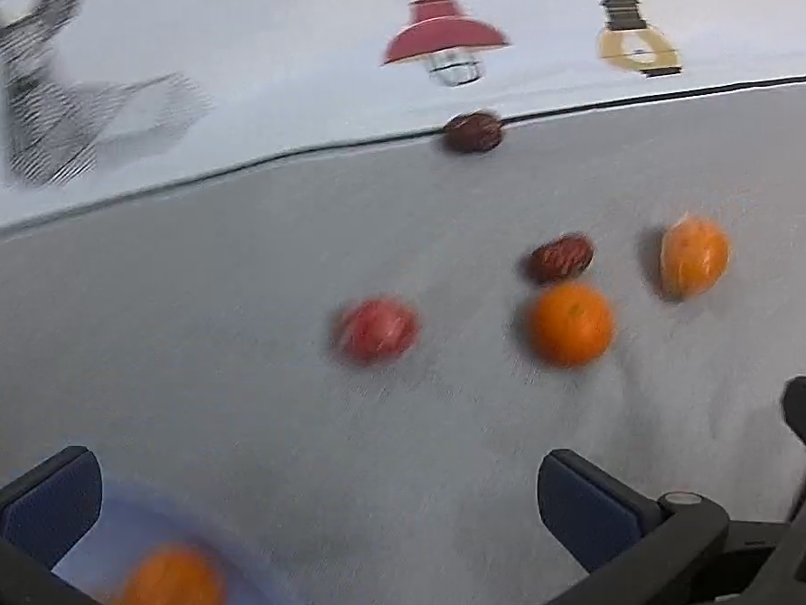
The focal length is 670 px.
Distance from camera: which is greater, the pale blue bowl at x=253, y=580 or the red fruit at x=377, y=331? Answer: The red fruit
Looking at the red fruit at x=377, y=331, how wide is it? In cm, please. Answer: 2.8 cm
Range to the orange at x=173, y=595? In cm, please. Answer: 21.4 cm
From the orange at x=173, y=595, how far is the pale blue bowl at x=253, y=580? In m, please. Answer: 0.029 m
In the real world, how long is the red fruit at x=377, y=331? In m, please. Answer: 0.041 m
